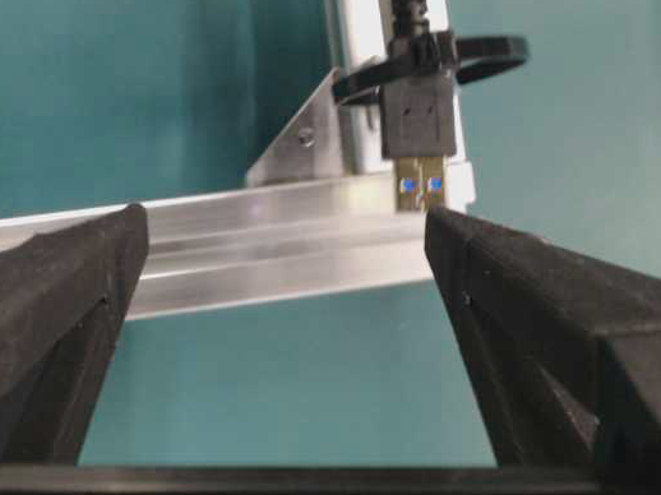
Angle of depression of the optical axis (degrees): 79°
